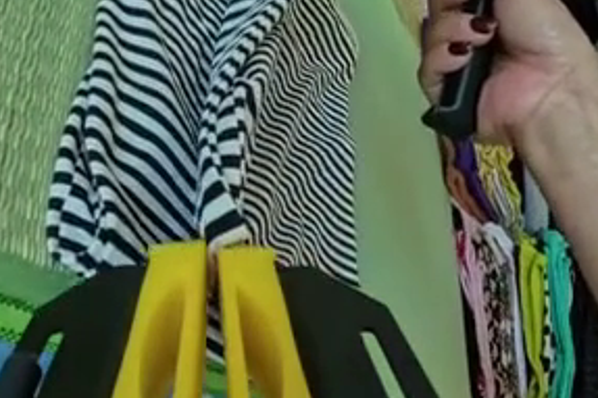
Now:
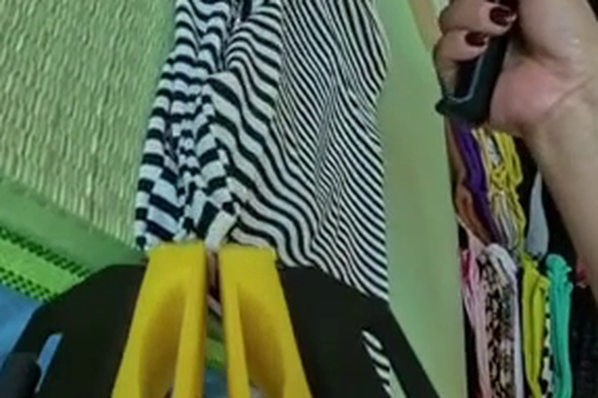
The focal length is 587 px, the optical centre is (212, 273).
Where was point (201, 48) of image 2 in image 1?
[120, 62]
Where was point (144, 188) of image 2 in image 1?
[55, 206]
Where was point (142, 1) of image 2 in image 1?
[53, 20]
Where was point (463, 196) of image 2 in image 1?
[454, 177]
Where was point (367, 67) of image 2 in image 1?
[327, 57]
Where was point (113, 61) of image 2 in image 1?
[18, 85]
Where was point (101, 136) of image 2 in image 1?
[4, 160]
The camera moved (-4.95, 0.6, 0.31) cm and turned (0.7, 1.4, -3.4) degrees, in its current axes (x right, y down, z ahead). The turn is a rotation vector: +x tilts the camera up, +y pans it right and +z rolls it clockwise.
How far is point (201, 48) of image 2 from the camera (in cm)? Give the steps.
Same point in image 1: (120, 62)
Lens distortion: too large to triangulate
Estimated depth ≈ 30.7 cm
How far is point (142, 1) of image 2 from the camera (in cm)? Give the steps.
Same point in image 1: (53, 20)
Lens distortion: too large to triangulate
Estimated depth ≈ 29.9 cm
